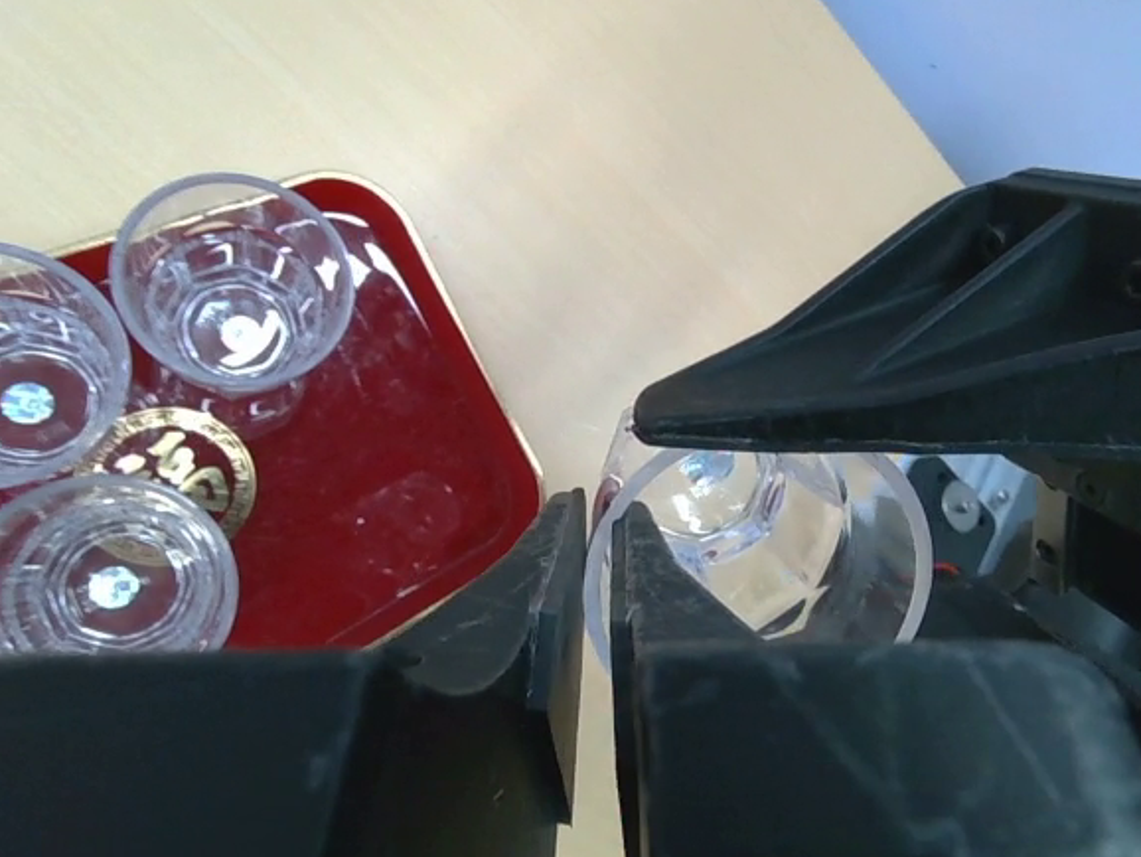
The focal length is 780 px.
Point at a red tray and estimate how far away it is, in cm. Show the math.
Location: (399, 484)
Endpoints: (292, 412), (526, 447)
Size in the image = sqrt((526 - 292)**2 + (447 - 412)**2) = 237 px
True size ~ 9.0 cm
Distance = focal length * true size / size in the image = 780 * 9.0 / 237 = 29.6 cm
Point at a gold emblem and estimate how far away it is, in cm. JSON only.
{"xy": [180, 447], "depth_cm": 27.0}
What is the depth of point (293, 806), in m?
0.031
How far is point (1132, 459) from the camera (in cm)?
10.0
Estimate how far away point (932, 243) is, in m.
0.139
